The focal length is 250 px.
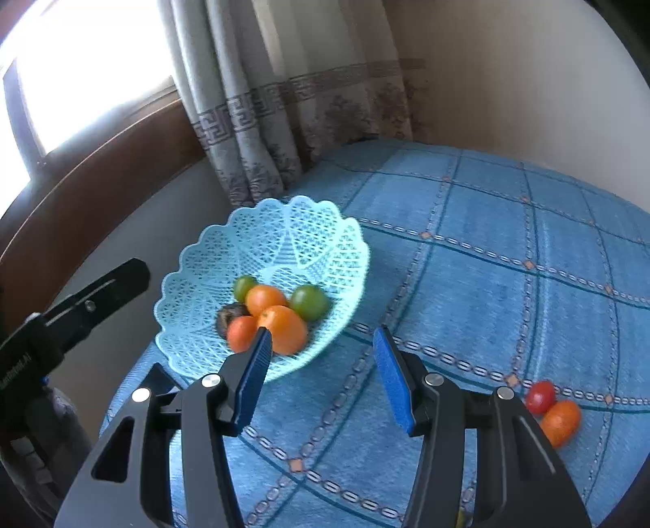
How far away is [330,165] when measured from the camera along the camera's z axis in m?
0.408

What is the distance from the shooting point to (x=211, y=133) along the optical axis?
0.868 ft

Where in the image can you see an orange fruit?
(560, 420)

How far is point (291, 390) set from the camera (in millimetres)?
187

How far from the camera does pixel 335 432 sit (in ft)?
0.515

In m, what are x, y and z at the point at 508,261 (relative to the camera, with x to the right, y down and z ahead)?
(0.196, -0.007, 0.212)

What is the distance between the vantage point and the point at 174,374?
218mm

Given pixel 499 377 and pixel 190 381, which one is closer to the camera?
pixel 499 377

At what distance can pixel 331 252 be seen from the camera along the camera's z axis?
252mm

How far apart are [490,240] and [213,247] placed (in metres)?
0.325

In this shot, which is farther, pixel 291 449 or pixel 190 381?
pixel 190 381

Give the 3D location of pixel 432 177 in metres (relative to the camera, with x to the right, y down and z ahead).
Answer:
(0.165, -0.137, 0.333)

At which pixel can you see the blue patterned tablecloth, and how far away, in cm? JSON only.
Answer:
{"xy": [487, 264], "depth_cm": 21.8}

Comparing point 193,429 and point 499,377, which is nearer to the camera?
point 193,429

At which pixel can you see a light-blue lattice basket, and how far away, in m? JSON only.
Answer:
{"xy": [284, 231], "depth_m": 0.289}

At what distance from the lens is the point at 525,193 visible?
0.886 ft

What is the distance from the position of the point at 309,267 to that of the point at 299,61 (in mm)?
368

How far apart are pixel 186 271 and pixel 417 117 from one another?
3.362 feet

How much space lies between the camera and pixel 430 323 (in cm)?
19.7

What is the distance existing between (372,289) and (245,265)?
0.500ft

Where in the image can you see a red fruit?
(540, 397)
